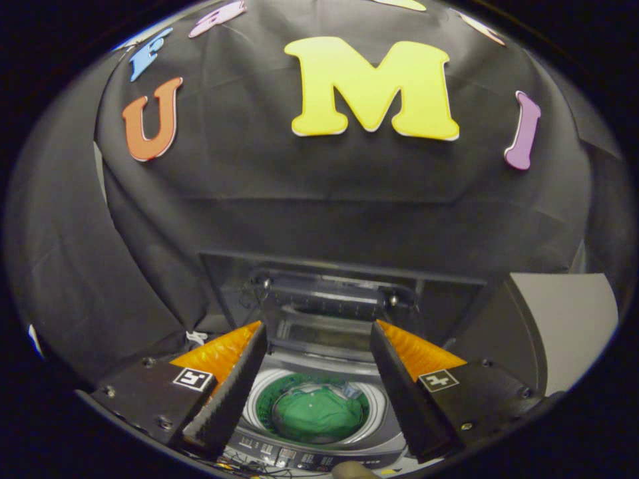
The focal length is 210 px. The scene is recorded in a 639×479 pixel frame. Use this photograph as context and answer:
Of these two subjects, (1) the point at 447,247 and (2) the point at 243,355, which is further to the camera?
(1) the point at 447,247

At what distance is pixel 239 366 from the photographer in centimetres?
8.5

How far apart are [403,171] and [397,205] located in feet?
0.316

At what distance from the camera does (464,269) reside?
22.62 inches

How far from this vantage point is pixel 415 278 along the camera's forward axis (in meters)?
0.197

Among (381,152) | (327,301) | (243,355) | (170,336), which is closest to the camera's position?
(243,355)

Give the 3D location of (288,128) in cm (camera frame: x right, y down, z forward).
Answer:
(-7.0, -28.4, 41.6)

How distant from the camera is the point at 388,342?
0.111 m

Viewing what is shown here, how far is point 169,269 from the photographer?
2.492 feet

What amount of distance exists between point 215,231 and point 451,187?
0.682m

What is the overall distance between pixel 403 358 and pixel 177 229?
30.64 inches

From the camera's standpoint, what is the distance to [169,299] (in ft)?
2.690

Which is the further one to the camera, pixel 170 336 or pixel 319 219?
pixel 170 336

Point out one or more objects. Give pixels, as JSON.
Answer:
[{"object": "pale panel", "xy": [564, 319]}, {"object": "button panel", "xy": [284, 456]}, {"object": "top-loading washing machine", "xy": [317, 399]}]

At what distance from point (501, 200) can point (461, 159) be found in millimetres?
197

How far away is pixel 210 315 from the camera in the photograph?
96.1 centimetres

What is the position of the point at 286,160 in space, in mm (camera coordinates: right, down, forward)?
(-77, -210, 463)

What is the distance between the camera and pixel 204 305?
2.999 feet
